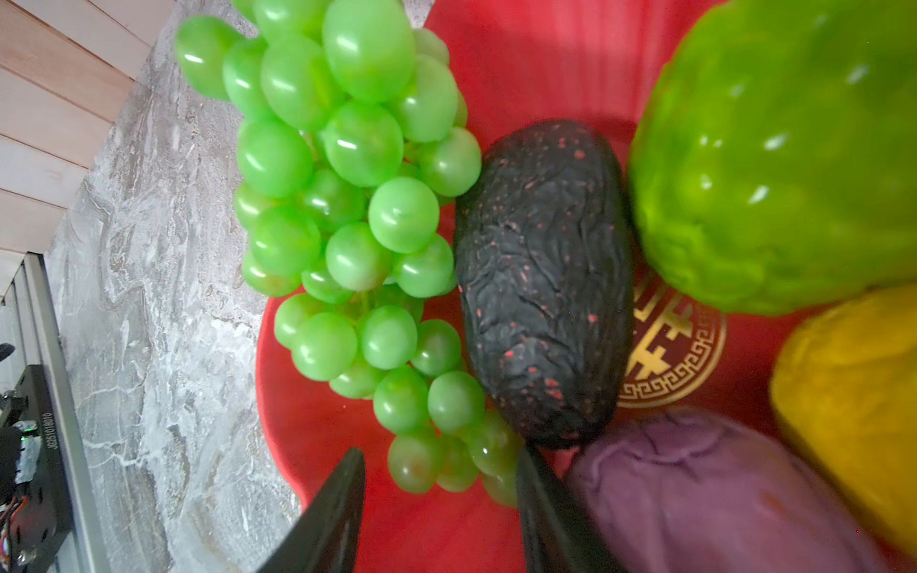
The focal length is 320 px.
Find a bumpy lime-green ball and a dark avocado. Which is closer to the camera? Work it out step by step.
Bumpy lime-green ball: pixel (783, 164), depth ≈ 5.8 cm
Dark avocado: pixel (543, 277), depth ≈ 7.9 cm
Compare the depths: 5.8 < 7.9
Answer: bumpy lime-green ball
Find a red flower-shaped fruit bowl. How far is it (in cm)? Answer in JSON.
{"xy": [546, 49], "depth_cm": 12.5}
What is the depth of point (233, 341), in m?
0.21
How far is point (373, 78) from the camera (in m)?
0.08
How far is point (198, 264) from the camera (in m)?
0.25
